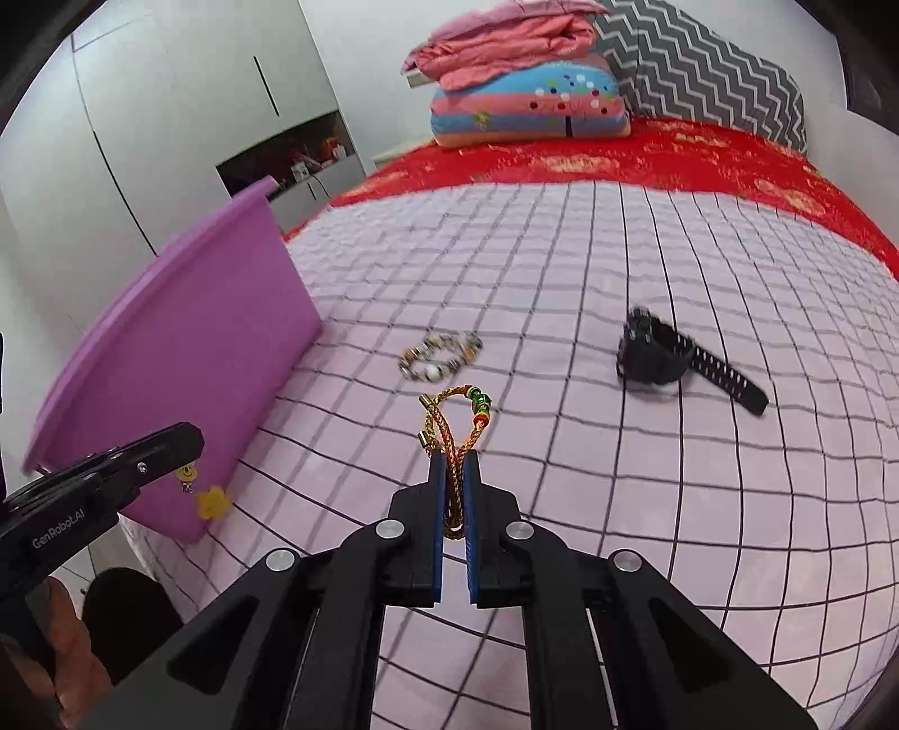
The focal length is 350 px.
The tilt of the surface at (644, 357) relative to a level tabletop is 75 degrees.
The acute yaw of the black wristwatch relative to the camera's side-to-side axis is 21 degrees.
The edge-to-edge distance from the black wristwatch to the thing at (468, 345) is 122 mm.
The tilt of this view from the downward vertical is 46 degrees.
